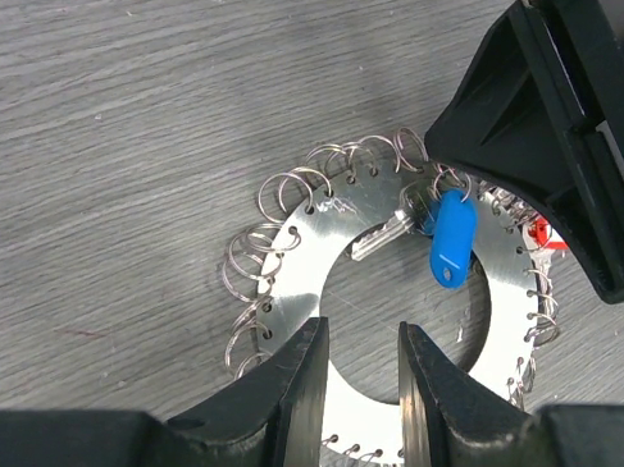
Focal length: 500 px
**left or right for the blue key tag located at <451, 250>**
right

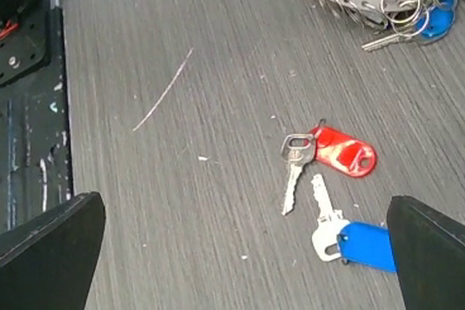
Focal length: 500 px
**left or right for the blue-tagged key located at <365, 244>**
right

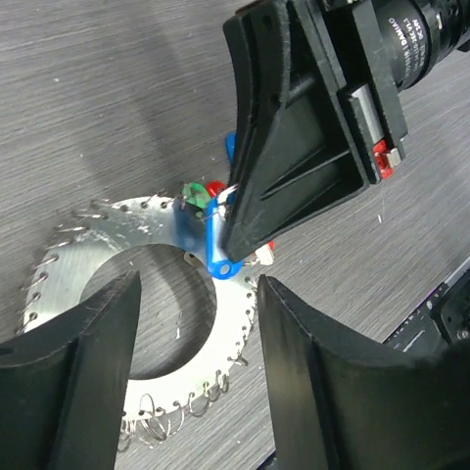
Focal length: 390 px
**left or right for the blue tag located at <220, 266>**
right

